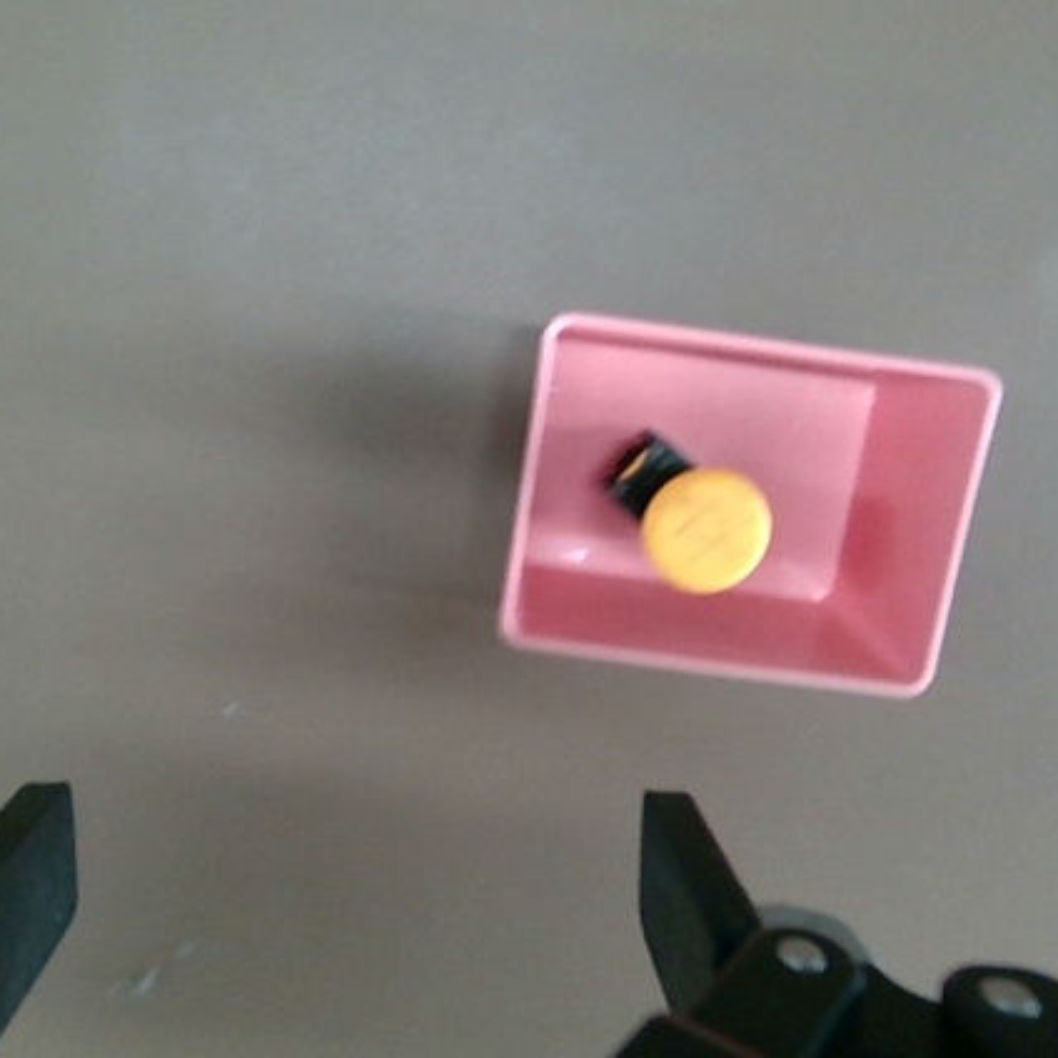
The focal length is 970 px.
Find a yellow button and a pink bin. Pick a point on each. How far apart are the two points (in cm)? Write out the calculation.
Yellow button: pixel (709, 520), depth: about 29.9 cm
Pink bin: pixel (864, 447), depth: about 37.2 cm
Difference in the image plane: about 8.5 cm
Depth difference = 37.2 - 29.9 = 7.3 cm
Total distance = sqrt(difference in the image plane^2 + depth difference^2) = sqrt(8.5^2 + 7.3^2) = 11.2 cm
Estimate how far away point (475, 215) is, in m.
0.360
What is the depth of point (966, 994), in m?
0.097
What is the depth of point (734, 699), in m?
0.393
